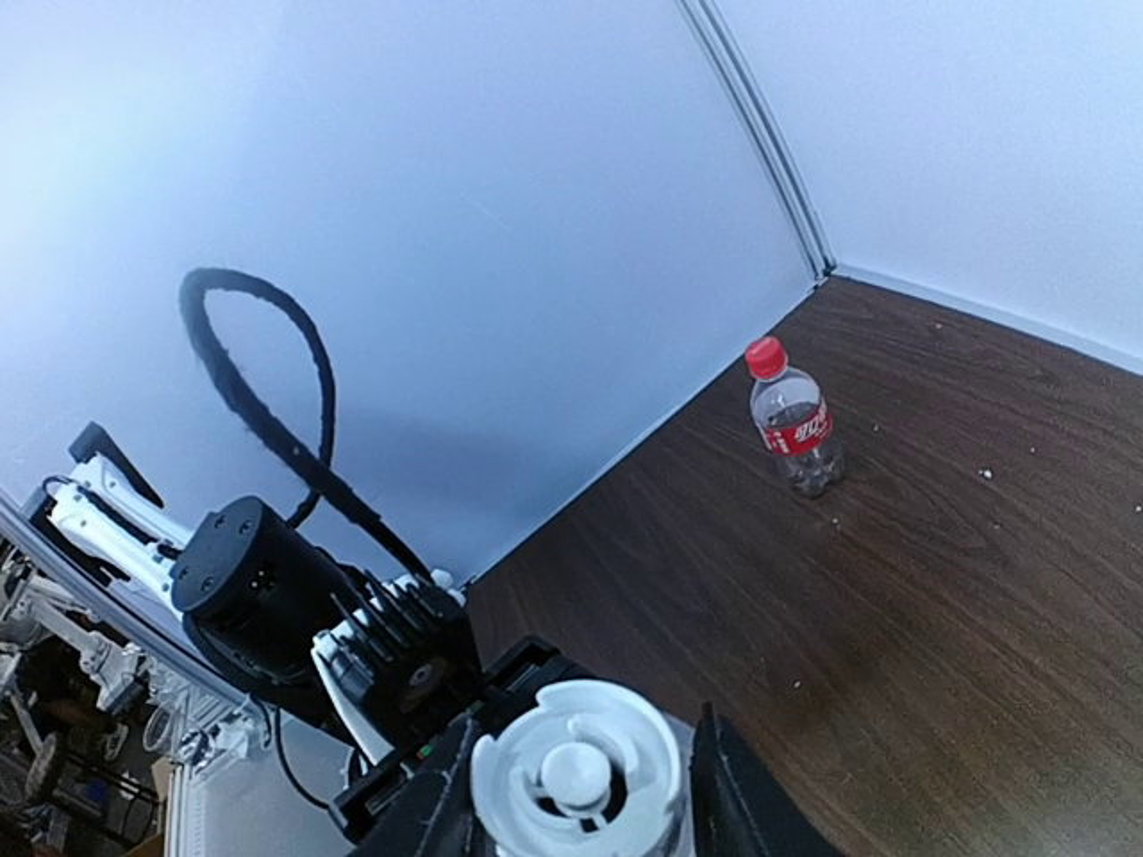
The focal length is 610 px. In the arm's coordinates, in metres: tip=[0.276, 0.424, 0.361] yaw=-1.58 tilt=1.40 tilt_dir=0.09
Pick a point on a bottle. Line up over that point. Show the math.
Bottle: pixel (788, 402)
Going straight down, the gripper lands at: (589, 749)
Error right in the picture ≈ 0.061 m
Error up in the picture ≈ 0.349 m
Picture right, in the arm's axes = (cos(yaw), sin(yaw)) = (cos(-1.58), sin(-1.58)) = (-0.009, -1.000)
Picture up, in the arm's axes = (-sin(yaw), cos(yaw)) = (1.000, -0.009)
Move = error right × picture right + error up × picture up = 0.061 × (-0.009, -1.000) + 0.349 × (1.000, -0.009) = (0.348, -0.064) m
New position = tip + move = (0.276, 0.424) + (0.348, -0.064) = (0.624, 0.360) m
Length of the move = √(0.348² + (-0.064)²) = 0.354 m
Lined up before moving (within 0.02 m)? 0.354 ≥ 0.02, so no
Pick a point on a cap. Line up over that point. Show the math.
Cap: pixel (768, 361)
Going straight down, the gripper lands at: (589, 749)
Error right in the picture ≈ 0.061 m
Error up in the picture ≈ 0.353 m
Picture right, in the arm's axes = (cos(yaw), sin(yaw)) = (cos(-1.58), sin(-1.58)) = (-0.009, -1.000)
Picture up, in the arm's axes = (-sin(yaw), cos(yaw)) = (1.000, -0.009)
Move = error right × picture right + error up × picture up = 0.061 × (-0.009, -1.000) + 0.353 × (1.000, -0.009) = (0.352, -0.064) m
New position = tip + move = (0.276, 0.424) + (0.352, -0.064) = (0.628, 0.360) m
Length of the move = √(0.352² + (-0.064)²) = 0.358 m
Lined up before moving (within 0.02 m)? 0.358 ≥ 0.02, so no
